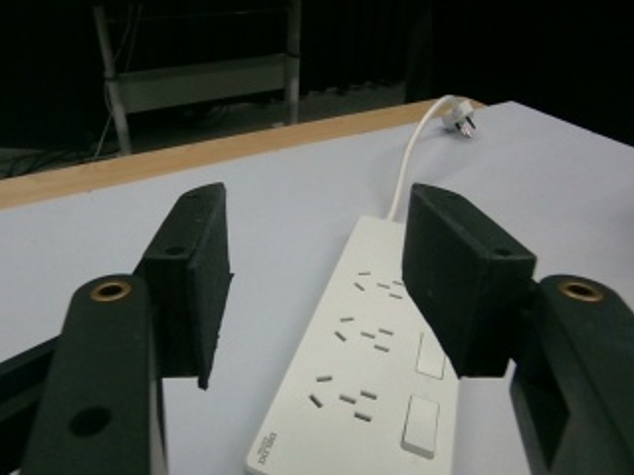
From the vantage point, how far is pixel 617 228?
1.326 feet

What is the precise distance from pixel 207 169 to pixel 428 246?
0.388m

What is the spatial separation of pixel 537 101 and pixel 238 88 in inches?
46.21

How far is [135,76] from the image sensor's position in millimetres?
1626

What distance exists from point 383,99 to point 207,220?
2.544 m

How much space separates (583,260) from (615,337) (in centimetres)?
34.0

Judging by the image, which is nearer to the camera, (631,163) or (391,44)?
(631,163)

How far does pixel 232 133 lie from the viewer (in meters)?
2.062

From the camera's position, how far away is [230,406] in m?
0.231

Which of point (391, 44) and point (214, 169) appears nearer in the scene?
point (214, 169)

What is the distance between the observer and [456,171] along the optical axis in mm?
479

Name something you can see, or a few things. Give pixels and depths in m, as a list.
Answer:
- power strip [367, 367]: 0.232 m

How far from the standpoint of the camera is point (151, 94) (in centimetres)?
168.3

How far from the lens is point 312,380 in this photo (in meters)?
0.222

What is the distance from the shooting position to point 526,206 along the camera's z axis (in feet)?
1.395

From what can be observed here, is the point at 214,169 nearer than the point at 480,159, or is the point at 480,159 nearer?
the point at 214,169

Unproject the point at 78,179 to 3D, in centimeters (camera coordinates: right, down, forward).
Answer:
(-25.6, -6.3, 44.2)

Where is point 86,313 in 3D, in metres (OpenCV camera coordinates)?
(-0.037, 0.012, 0.067)
